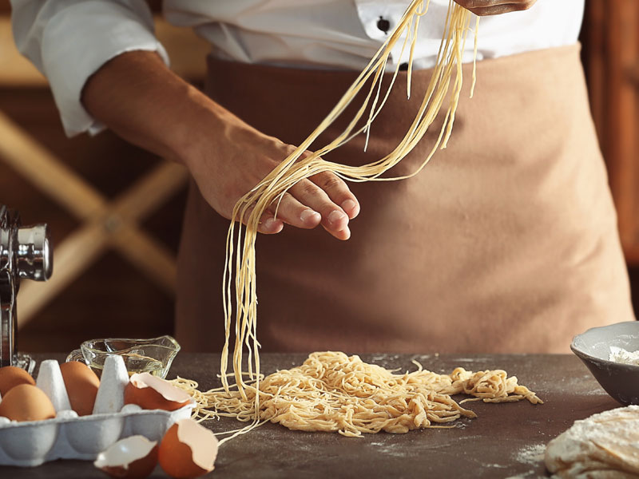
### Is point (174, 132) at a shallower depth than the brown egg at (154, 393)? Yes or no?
no

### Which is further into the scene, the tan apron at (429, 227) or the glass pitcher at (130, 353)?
tan apron

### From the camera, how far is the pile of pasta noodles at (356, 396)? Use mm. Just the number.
1225

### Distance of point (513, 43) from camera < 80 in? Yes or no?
yes

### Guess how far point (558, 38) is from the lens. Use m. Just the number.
1.519

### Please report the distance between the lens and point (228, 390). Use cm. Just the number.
124.3

